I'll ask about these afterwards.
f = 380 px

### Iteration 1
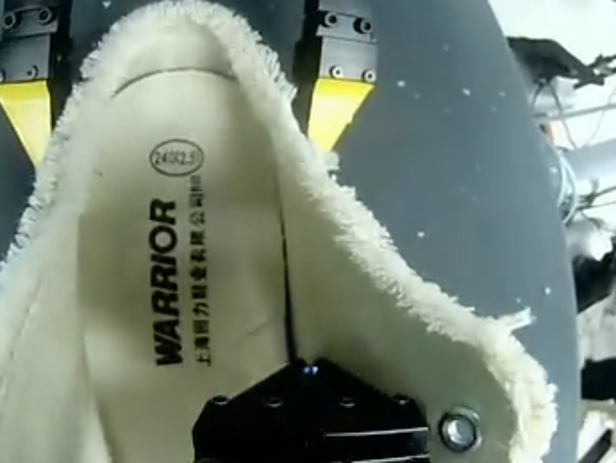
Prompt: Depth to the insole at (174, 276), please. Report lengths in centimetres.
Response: 11.1 cm.

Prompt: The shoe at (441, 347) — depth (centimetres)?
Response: The depth is 7.1 cm.

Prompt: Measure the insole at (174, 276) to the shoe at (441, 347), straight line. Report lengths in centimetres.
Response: About 8.0 cm.

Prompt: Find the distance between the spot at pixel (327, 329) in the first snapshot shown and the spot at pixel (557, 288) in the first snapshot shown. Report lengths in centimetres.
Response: About 18.7 cm apart.


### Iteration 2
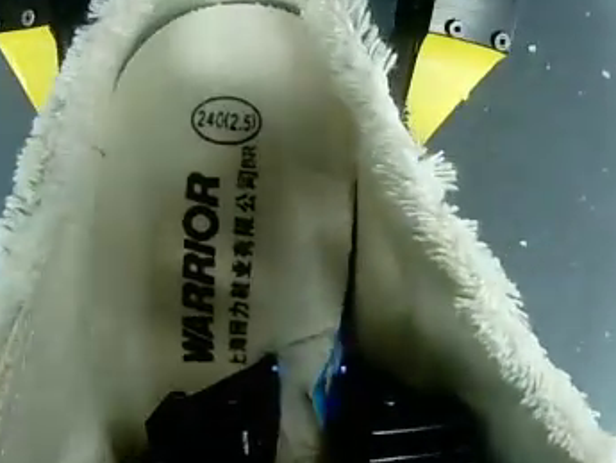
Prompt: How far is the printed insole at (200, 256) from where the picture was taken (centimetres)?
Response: Around 9.8 cm.


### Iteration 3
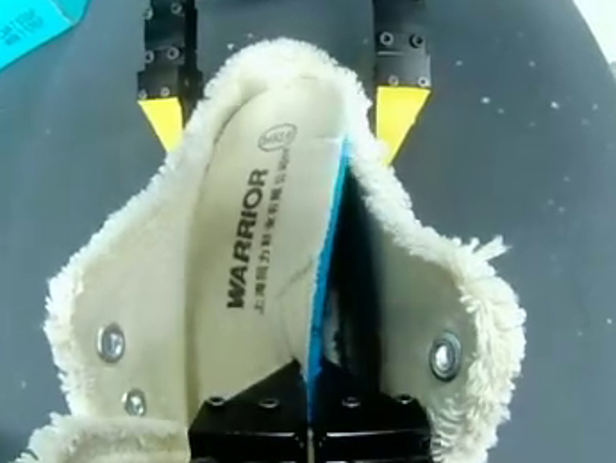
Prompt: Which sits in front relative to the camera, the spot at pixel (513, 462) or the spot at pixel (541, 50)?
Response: The spot at pixel (513, 462) is closer.

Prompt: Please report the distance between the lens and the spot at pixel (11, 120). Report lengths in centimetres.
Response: It's 21.0 cm away.

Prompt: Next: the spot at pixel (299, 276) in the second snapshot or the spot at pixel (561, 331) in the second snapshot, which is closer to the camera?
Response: The spot at pixel (299, 276) in the second snapshot is nearer the lens.

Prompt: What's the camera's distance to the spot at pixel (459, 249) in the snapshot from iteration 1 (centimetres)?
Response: The spot at pixel (459, 249) in the snapshot from iteration 1 sits about 17.6 cm away.

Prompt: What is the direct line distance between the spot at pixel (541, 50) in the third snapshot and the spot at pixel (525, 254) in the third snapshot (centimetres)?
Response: My estimate is 13.0 cm.

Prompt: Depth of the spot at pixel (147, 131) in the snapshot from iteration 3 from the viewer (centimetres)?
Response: That's 19.2 cm.

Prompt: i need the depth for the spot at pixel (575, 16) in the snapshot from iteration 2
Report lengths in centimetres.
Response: It's 11.4 cm away.

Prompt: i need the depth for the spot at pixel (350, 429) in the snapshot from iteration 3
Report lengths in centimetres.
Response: 7.2 cm from the camera.

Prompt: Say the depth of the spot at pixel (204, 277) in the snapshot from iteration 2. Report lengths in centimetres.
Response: It's roughly 9.9 cm from the lens.

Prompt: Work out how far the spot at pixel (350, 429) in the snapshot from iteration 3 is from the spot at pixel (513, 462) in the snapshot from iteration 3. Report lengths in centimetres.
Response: My estimate is 13.1 cm.

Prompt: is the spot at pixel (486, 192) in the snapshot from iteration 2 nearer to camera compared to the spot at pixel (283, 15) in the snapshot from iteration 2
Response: No.

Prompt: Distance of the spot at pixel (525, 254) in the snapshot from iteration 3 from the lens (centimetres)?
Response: It's roughly 15.8 cm from the lens.

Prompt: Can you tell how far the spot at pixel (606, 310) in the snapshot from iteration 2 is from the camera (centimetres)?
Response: It's 13.5 cm away.

